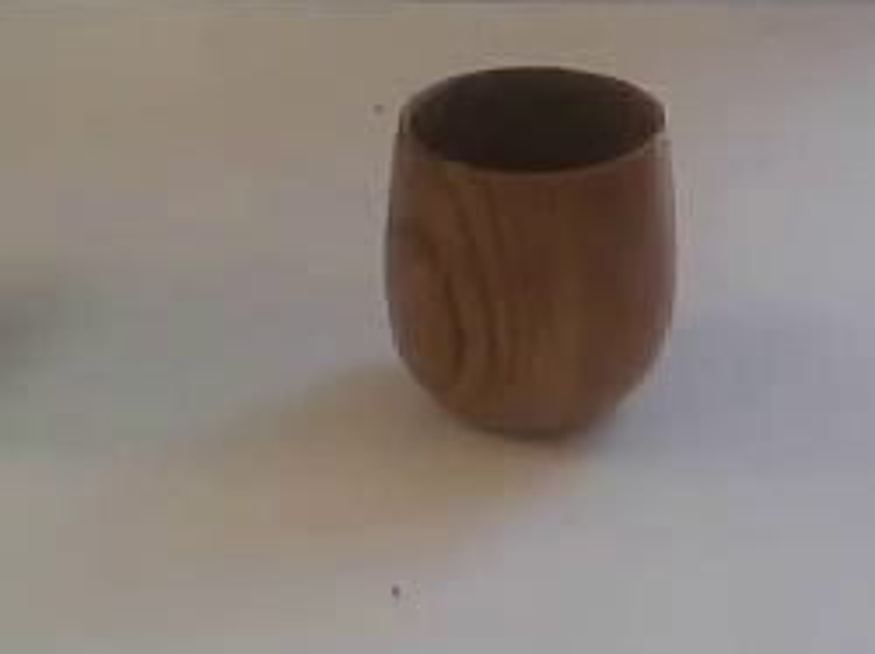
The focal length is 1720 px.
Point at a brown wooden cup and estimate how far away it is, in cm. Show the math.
Pixel: (526, 250)
Opposite edges: (532, 68), (532, 438)
Size in pixels = 438 − 68 = 370 px
True size ≈ 9.5 cm
Depth = focal length × true size / size in pixels = 1720 × 9.5 / 370 = 44.2 cm
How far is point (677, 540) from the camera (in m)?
0.418
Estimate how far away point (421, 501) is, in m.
0.431
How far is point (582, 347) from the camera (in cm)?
42.8
